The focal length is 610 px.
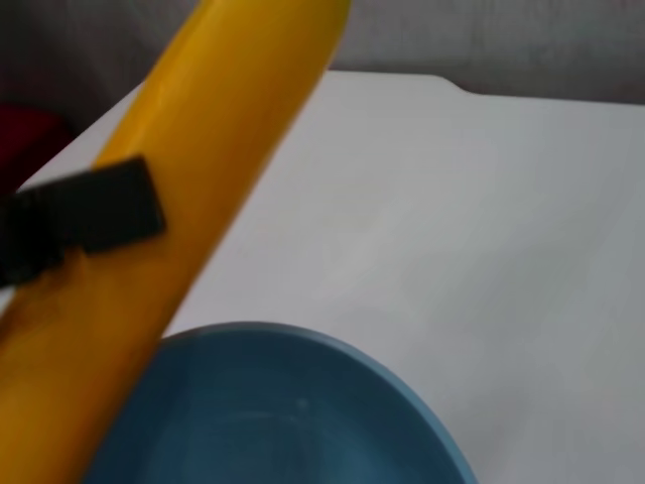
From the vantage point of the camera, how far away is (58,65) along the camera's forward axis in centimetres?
97.7

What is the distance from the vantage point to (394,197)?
48.6 cm

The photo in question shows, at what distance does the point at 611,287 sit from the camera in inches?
14.42

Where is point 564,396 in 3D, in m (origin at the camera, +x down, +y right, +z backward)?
(0.082, 0.126, -0.329)

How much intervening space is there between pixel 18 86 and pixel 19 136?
0.111 metres

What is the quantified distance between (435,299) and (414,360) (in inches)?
1.87

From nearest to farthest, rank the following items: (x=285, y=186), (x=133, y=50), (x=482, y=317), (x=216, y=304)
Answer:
1. (x=482, y=317)
2. (x=216, y=304)
3. (x=285, y=186)
4. (x=133, y=50)

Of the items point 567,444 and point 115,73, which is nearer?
point 567,444

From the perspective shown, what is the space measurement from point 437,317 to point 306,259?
12.2 cm

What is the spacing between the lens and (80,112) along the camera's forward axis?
3.495 feet

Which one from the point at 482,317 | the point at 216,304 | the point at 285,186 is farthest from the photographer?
the point at 285,186

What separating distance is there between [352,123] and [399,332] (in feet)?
0.844

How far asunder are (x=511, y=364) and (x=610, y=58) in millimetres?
267

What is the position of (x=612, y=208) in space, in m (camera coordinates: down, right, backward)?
(-0.023, 0.188, -0.409)

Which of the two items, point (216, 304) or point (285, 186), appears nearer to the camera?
point (216, 304)

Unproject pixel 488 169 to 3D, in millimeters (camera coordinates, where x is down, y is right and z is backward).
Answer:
(-57, 123, -474)

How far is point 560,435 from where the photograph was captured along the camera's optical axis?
31.5 centimetres

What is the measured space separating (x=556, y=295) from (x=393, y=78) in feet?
1.040

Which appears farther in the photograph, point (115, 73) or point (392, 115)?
point (115, 73)

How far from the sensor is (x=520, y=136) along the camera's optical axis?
1.605ft

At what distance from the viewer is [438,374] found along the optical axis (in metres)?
0.362

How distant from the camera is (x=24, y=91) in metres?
1.117

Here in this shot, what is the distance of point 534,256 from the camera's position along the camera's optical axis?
400 mm
